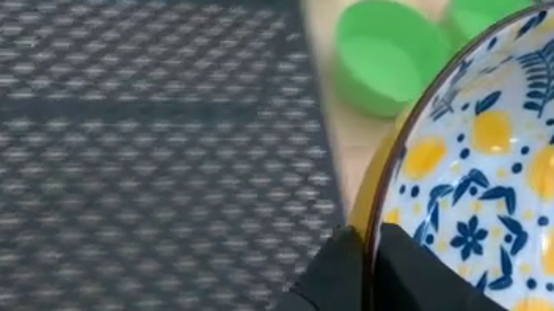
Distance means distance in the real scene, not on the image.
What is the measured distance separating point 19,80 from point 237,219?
124 mm

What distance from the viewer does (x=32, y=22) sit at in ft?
0.879

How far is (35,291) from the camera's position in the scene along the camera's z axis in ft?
0.691

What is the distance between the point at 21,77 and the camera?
252 millimetres

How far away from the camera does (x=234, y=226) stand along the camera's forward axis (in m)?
0.244

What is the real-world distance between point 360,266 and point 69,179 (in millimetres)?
187

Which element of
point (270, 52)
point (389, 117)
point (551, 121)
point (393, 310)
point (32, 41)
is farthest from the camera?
point (389, 117)

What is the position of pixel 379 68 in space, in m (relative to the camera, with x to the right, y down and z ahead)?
(0.100, -0.084, 0.490)

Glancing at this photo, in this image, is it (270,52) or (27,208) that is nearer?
(27,208)

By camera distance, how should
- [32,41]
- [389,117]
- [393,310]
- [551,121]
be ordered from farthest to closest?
[389,117] → [32,41] → [551,121] → [393,310]

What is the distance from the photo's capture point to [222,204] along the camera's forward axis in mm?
247

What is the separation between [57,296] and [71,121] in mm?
82

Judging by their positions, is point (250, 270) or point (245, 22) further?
point (245, 22)

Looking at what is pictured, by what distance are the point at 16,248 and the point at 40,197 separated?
2.4 cm

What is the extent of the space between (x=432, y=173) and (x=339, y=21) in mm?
355

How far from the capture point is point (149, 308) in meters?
0.218

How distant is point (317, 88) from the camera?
0.962 ft

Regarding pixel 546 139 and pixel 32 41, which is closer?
pixel 546 139

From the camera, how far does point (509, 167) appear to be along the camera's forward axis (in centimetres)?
14.0

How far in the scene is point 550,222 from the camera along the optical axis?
14.3 centimetres

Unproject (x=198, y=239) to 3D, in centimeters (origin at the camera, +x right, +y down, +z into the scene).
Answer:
(-3.6, 3.9, 23.7)

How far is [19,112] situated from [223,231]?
11.0cm

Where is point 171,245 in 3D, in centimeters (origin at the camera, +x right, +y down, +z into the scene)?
(-4.7, 4.1, 23.2)
